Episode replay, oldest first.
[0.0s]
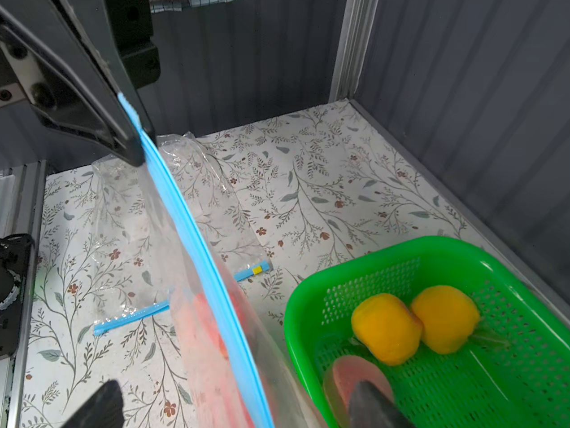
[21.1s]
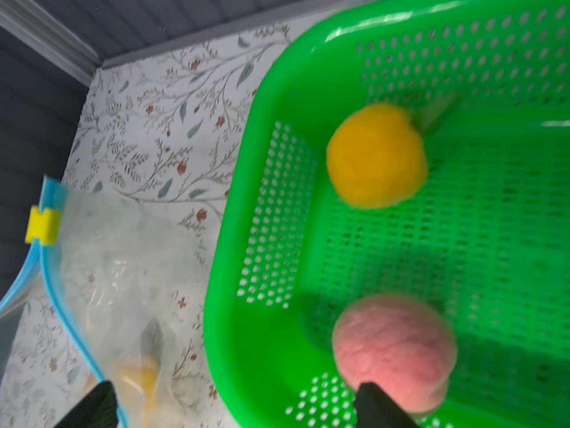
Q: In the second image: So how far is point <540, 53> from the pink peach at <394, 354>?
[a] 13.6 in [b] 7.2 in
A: b
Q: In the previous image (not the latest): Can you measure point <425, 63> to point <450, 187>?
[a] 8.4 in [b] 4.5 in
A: a
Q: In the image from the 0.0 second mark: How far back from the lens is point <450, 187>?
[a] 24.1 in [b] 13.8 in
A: a
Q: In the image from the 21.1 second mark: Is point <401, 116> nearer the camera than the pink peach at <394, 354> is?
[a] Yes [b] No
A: b
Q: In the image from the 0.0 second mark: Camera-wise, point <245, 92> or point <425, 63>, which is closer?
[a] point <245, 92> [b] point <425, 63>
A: b
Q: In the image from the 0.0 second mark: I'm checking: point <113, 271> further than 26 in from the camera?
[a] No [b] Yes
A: a
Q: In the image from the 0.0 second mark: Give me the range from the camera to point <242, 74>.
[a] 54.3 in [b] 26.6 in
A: b
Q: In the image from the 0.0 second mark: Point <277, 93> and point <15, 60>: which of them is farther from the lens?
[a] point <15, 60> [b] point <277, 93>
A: b
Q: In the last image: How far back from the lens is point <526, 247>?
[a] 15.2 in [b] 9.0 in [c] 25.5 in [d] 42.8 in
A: b
